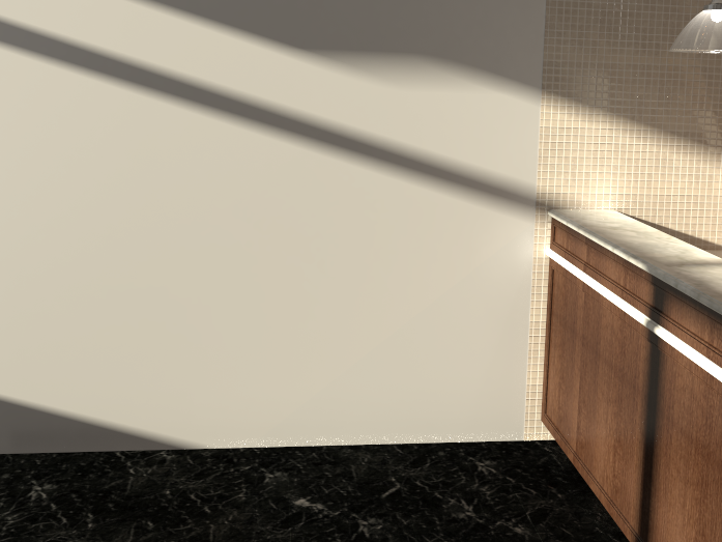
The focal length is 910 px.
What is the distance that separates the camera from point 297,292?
13.5 ft

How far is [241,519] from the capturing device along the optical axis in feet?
11.9

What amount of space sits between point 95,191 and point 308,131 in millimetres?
928

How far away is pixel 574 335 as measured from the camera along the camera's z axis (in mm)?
3880

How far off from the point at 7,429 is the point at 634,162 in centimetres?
299

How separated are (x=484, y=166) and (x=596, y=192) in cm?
54

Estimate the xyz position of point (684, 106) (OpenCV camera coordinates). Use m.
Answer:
(1.49, -0.75, 4.08)

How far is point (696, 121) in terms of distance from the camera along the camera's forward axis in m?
4.10

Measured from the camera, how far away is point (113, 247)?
3991 millimetres

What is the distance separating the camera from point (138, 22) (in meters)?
3.78

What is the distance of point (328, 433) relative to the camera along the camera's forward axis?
4273mm

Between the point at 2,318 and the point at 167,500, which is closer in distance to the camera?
the point at 167,500

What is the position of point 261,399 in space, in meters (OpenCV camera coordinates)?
(-0.44, 0.56, 4.21)

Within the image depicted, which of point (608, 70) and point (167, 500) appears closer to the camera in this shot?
point (167, 500)

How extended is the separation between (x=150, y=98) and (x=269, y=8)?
63cm

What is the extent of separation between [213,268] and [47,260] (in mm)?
692

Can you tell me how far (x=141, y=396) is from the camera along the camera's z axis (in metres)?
4.15

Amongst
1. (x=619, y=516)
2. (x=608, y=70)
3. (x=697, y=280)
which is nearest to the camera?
(x=697, y=280)

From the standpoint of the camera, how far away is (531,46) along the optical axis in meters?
3.95

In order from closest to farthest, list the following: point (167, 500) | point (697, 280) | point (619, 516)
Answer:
point (697, 280) → point (619, 516) → point (167, 500)

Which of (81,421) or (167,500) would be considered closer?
(167,500)

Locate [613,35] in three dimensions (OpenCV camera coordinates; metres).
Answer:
(1.14, -1.05, 3.97)

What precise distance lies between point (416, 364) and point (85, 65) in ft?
6.38
